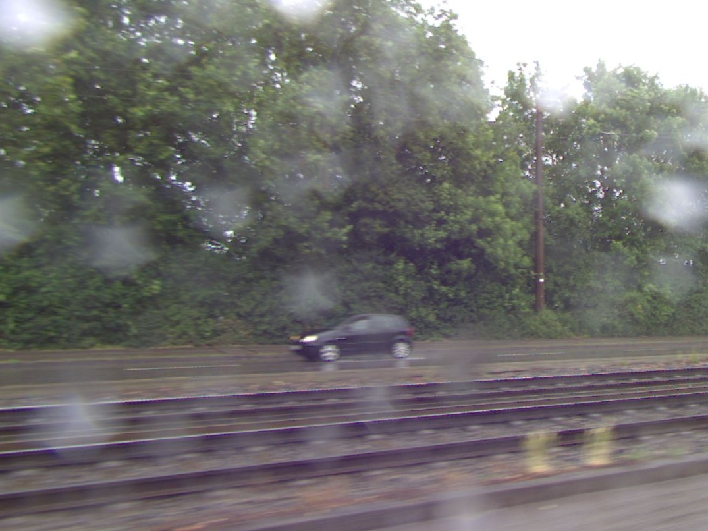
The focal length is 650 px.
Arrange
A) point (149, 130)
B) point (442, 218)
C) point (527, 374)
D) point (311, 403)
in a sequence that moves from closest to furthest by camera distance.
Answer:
point (311, 403), point (527, 374), point (149, 130), point (442, 218)

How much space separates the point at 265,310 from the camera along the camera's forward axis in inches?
1012

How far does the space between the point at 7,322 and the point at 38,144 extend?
18.4 ft

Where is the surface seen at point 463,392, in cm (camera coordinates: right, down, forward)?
(169, 187, 971)

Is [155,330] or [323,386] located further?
[155,330]

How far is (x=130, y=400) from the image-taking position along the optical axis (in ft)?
31.0

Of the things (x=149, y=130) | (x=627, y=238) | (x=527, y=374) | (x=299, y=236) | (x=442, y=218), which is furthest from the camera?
(x=627, y=238)

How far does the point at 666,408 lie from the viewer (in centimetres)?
861

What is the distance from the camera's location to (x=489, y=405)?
320 inches

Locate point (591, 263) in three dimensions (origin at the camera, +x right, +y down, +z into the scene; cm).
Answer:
(1349, -13, 3544)

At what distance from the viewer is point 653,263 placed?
35758 mm

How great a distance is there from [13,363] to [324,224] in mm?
11799

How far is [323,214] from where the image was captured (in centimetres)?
2590

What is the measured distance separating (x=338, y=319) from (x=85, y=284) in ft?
30.7

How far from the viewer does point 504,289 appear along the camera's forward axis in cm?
3030

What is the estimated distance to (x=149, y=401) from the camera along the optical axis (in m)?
9.46

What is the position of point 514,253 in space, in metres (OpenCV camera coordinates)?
(7.58, -0.52, 29.83)

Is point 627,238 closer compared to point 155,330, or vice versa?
point 155,330

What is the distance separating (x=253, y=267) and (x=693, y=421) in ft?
66.6

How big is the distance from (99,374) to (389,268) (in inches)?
459

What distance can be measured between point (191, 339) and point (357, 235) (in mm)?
7946

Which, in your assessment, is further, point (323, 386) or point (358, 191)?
point (358, 191)

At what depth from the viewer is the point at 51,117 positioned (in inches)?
899
